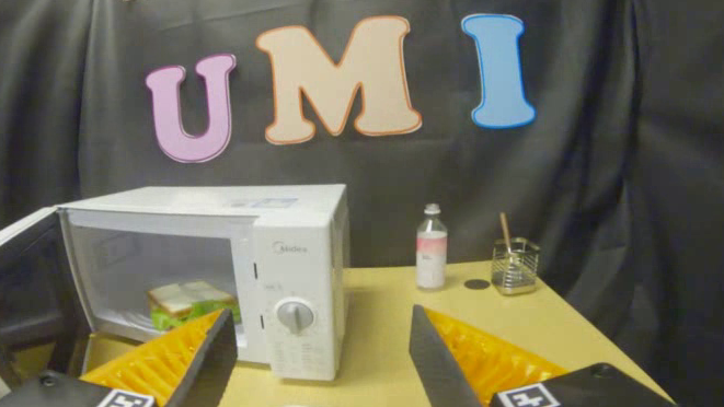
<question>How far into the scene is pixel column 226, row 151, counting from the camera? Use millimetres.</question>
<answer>806 mm.</answer>
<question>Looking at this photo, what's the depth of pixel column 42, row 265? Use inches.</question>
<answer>12.1 in.</answer>
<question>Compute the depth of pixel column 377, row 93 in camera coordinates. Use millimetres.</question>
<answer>746 mm.</answer>
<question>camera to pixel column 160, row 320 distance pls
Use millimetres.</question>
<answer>410 mm.</answer>
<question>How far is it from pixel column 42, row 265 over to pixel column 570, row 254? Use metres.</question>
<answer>1.065 m.</answer>
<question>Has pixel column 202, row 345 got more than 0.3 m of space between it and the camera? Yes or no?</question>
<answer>No.</answer>
